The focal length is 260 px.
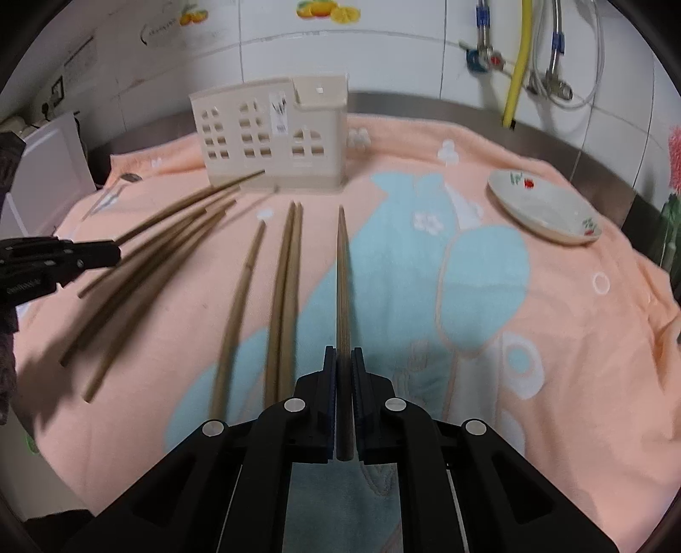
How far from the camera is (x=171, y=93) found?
12.64 inches

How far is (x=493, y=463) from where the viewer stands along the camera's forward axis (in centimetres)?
4.8

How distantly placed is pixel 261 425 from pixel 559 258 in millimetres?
314

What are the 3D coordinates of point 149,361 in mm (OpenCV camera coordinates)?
(-134, 51, 143)

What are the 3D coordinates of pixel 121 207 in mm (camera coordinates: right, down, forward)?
(-362, -135, 305)

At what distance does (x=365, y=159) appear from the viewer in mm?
376

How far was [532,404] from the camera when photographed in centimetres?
11.8

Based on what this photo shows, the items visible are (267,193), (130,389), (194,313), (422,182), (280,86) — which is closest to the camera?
(130,389)

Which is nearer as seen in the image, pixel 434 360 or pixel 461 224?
pixel 434 360

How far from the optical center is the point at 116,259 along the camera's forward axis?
150 mm

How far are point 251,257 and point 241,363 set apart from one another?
98 millimetres

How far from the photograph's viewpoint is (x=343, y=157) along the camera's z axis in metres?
0.283

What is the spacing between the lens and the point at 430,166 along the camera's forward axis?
36.7 cm

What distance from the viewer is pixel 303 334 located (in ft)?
0.538

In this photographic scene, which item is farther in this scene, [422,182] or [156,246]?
[422,182]

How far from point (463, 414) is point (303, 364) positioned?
0.322 feet

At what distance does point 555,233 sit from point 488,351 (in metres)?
0.195
